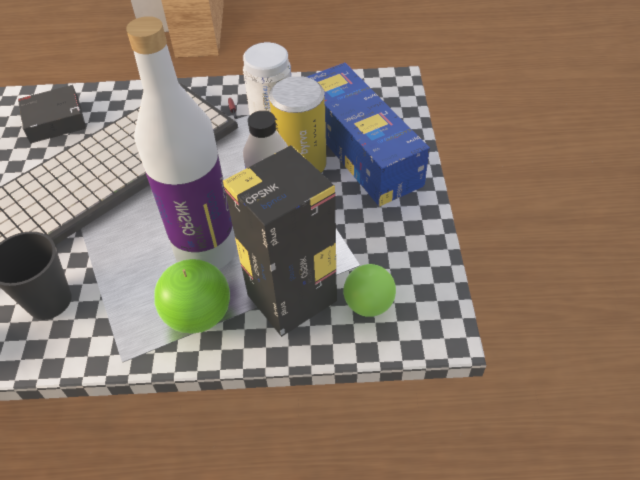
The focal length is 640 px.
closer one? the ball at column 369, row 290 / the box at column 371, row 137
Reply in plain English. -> Of the two, the ball at column 369, row 290 and the box at column 371, row 137, the one nearest the camera is the ball.
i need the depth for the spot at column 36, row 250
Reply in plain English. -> The spot at column 36, row 250 has a depth from the camera of 27.5 in.
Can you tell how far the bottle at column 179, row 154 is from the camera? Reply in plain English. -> The camera is separated from the bottle at column 179, row 154 by 23.5 in.
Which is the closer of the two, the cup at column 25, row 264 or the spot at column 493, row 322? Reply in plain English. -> Of the cup at column 25, row 264 and the spot at column 493, row 322, the shallower in depth is the cup at column 25, row 264.
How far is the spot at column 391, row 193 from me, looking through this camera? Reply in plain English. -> The camera is separated from the spot at column 391, row 193 by 31.2 in.
